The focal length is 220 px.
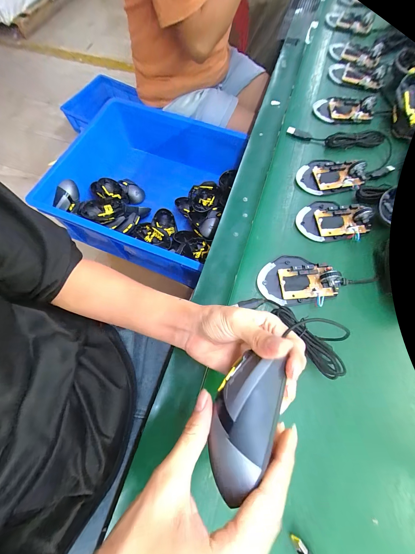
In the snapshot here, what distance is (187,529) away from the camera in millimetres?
126

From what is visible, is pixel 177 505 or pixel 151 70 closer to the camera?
pixel 177 505

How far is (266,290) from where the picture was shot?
311 millimetres

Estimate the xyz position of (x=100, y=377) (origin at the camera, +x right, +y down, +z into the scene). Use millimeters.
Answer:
(-144, 136, 295)

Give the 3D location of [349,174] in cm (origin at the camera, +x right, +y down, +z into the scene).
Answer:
(23.5, -16.8, 36.0)

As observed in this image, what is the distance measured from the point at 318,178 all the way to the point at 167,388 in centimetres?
39.6

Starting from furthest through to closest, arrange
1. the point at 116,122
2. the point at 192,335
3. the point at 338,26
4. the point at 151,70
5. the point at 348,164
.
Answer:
the point at 116,122 > the point at 151,70 > the point at 338,26 > the point at 348,164 > the point at 192,335

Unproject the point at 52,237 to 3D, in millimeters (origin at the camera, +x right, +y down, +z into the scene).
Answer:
(-190, -48, 268)

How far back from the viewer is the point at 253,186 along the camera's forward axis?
36.9 cm

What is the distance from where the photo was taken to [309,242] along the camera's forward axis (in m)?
0.339

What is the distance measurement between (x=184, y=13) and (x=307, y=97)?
310 millimetres

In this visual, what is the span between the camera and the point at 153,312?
26.3 centimetres

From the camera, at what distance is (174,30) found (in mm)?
482

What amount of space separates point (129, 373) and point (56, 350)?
96 millimetres

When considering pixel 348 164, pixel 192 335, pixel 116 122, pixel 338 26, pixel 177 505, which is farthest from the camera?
pixel 116 122

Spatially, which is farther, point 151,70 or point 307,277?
point 151,70

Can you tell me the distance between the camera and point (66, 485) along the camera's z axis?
255mm

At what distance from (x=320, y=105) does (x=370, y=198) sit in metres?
0.229

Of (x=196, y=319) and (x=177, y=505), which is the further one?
(x=196, y=319)

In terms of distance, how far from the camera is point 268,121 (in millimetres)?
425

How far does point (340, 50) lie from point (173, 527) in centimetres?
79.5

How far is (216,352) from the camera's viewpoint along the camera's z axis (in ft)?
0.762

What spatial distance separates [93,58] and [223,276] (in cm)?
222.2
